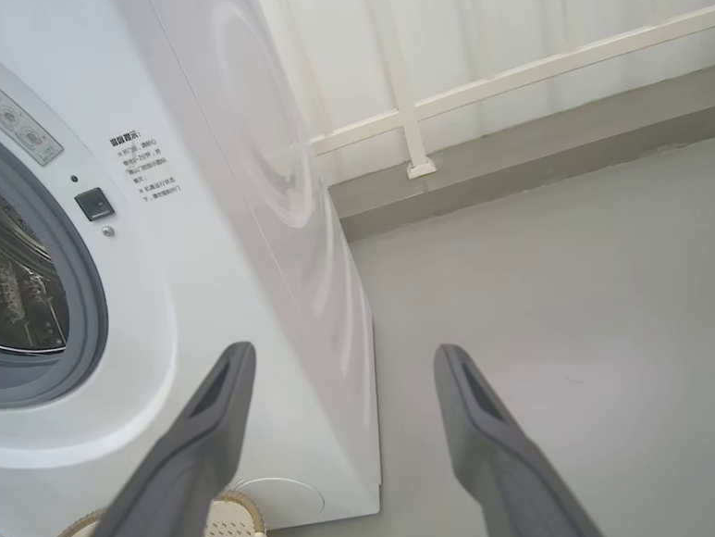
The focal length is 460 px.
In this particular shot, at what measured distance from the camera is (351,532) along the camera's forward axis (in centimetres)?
54.0

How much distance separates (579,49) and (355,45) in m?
0.529

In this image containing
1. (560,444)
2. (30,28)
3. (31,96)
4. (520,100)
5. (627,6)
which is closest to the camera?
(30,28)

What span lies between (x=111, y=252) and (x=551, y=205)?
3.095 ft

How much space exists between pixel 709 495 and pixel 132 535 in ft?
1.991

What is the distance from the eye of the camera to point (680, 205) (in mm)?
908

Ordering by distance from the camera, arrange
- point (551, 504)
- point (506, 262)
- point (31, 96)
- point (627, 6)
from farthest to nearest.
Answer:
point (627, 6) → point (506, 262) → point (31, 96) → point (551, 504)

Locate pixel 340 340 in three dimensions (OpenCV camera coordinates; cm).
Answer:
(-2.3, 9.2, 57.1)

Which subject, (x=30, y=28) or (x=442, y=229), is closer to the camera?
(x=30, y=28)

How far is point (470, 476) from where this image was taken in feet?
0.269

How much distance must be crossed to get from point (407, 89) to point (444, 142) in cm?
23.6

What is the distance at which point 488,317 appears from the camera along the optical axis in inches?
31.76

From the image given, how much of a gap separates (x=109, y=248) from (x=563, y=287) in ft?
2.369

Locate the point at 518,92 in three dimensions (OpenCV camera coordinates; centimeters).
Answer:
(42.5, -46.6, 129.3)

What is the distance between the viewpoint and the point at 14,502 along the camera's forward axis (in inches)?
20.14

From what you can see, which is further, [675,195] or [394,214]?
[394,214]

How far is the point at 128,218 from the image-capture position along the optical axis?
34.5 centimetres

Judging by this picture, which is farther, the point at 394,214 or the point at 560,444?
the point at 394,214

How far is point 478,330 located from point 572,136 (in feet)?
2.080

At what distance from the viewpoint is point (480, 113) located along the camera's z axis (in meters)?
1.324

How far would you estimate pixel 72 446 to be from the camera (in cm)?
47.7

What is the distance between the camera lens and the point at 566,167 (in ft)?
3.668

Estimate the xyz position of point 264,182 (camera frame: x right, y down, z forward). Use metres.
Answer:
(-0.090, -0.080, 0.438)
